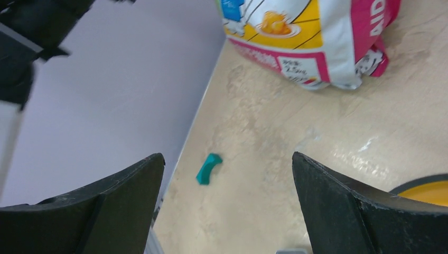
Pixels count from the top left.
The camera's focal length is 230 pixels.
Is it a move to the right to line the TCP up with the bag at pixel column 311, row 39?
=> Yes.
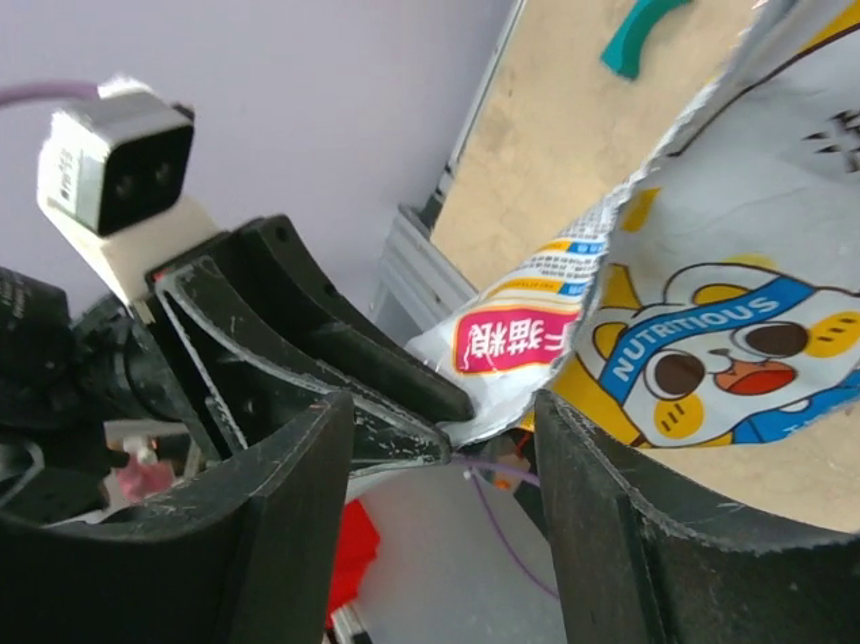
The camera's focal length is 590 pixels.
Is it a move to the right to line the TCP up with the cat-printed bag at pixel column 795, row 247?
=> Yes.
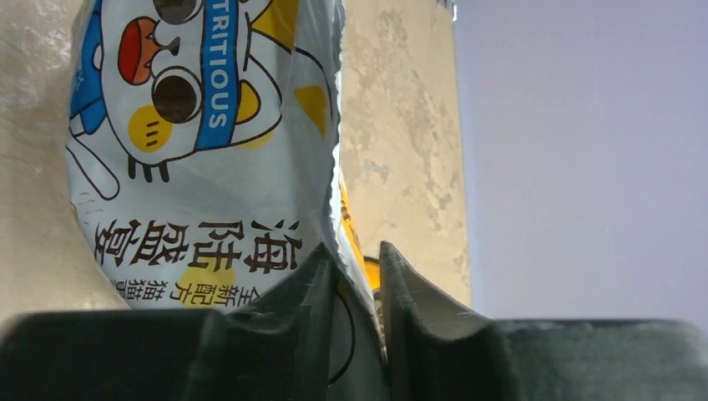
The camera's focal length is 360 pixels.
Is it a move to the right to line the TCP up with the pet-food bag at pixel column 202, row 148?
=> No.
